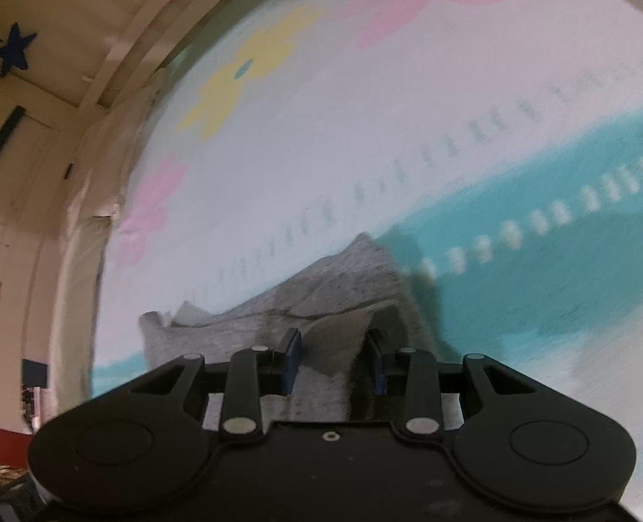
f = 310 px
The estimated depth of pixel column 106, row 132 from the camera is 0.872 meters.
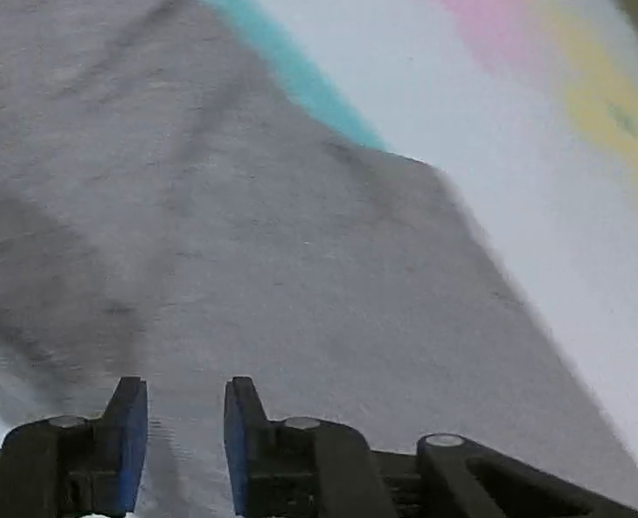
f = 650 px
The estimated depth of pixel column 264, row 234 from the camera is 0.247 meters.
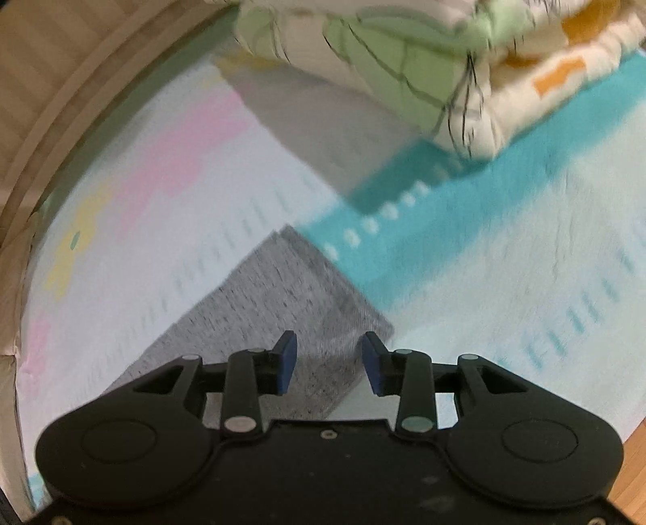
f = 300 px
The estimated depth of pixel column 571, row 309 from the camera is 0.148 meters.
